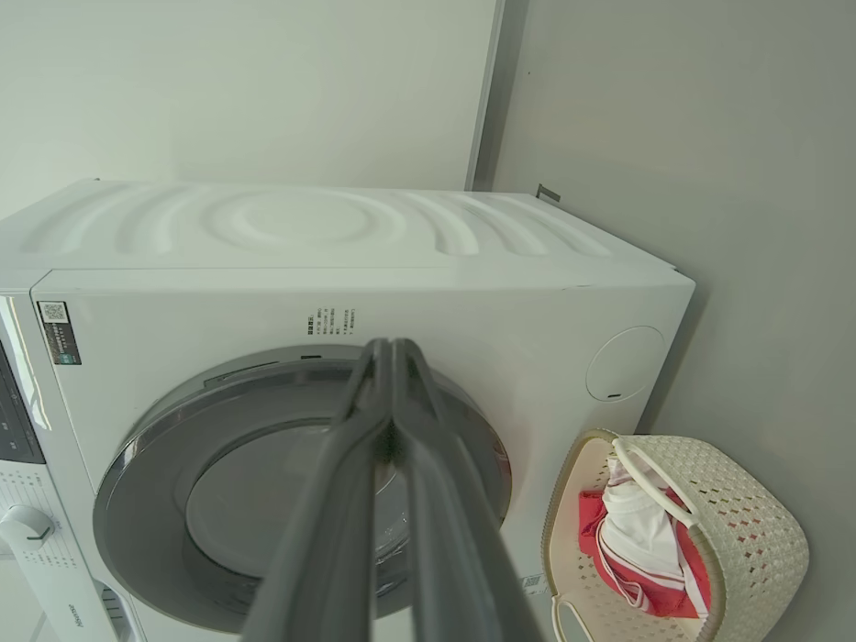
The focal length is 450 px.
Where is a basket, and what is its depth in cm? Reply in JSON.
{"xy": [748, 537], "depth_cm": 40.0}
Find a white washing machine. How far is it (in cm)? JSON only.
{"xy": [140, 326], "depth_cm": 43.7}
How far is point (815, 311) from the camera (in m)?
0.429
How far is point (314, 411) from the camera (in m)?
0.463
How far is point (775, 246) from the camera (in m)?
0.476
